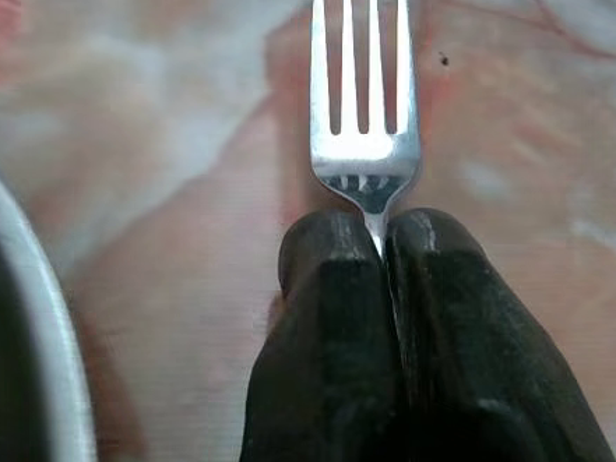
Input: Determine whether the fork at (365,152) is positioned at a distance of less than 23 cm from the camera.
[A] Yes
[B] No
Output: A
Input: How far back from pixel (565,370) is pixel (197,141) along the optical axis?
[A] 7 cm
[B] 11 cm
Output: A
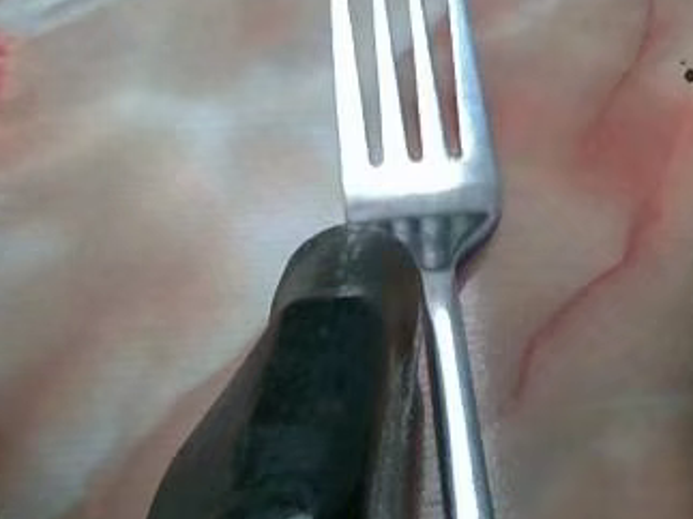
Input: Determine whether pixel (657,33) is positioned at a distance of less than 10 cm from the camera.
[A] No
[B] Yes
Output: A
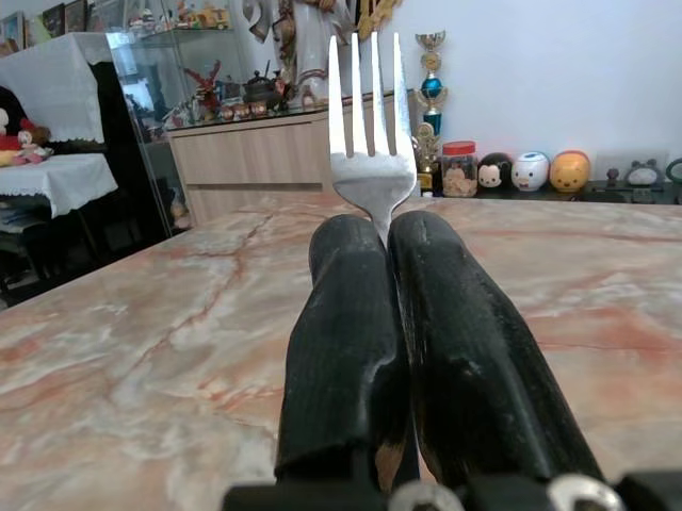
Input: Determine whether the silver metal fork at (373,181) is positioned at a distance of less than 26 cm from the camera.
[A] No
[B] Yes
Output: B
